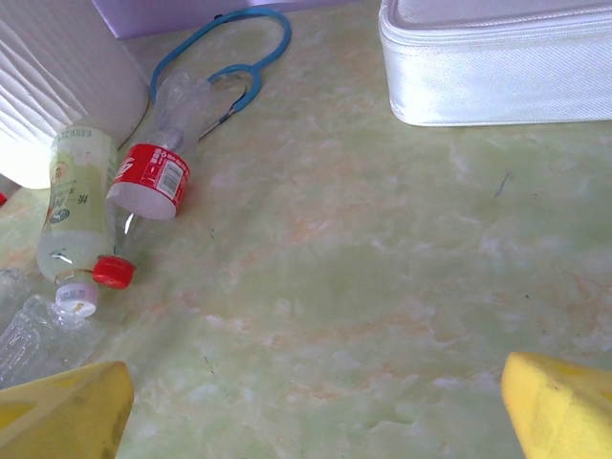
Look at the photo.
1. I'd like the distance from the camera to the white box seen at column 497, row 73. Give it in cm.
~27.4 cm
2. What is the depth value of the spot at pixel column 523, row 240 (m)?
~0.260 m
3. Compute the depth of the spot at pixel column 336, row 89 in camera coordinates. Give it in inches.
~16.0 in
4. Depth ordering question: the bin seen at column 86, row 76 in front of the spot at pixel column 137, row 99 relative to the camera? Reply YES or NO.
YES
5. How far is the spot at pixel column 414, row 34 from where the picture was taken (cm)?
~27.2 cm
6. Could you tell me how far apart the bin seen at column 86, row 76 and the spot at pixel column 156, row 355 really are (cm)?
~29.6 cm
